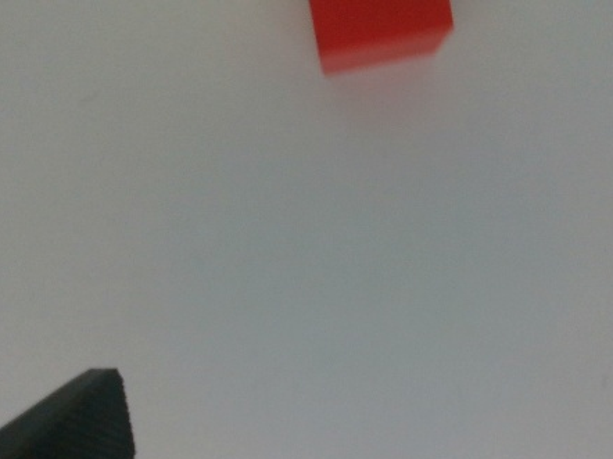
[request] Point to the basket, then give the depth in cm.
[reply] Not in the image.
